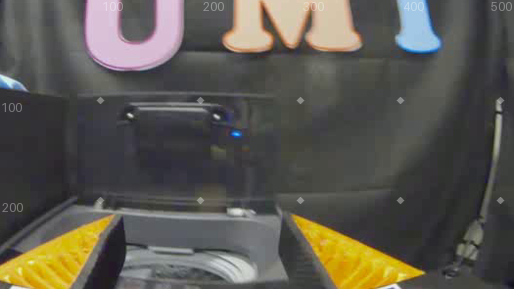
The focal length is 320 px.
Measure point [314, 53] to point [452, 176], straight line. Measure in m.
0.577
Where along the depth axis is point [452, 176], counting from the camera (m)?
0.809
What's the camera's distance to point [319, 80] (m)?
0.717
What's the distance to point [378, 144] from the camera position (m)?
0.758
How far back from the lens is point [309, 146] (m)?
0.740
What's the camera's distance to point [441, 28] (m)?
0.743
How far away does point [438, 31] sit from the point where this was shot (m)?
0.743
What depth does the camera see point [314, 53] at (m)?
0.705
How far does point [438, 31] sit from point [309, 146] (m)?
0.524
